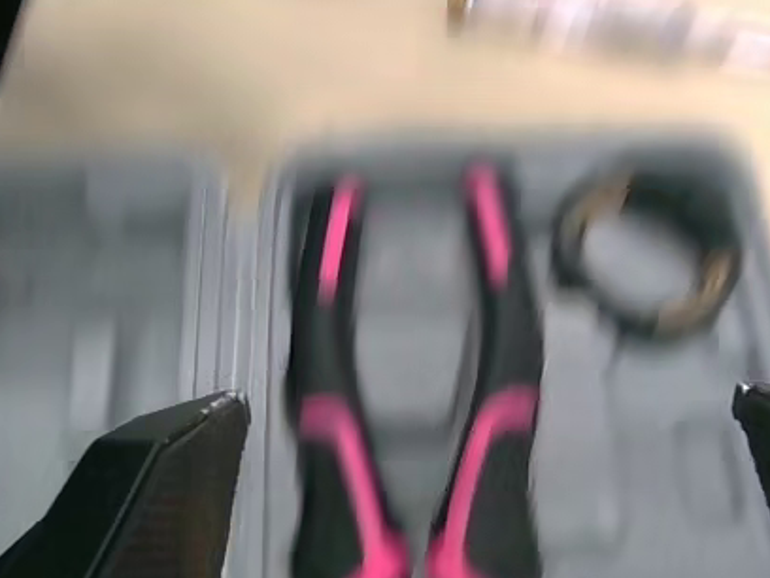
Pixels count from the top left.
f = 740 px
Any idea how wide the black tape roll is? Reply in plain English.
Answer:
Close to 4.7cm.
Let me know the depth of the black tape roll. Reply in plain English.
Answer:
Its depth is about 19.3cm.
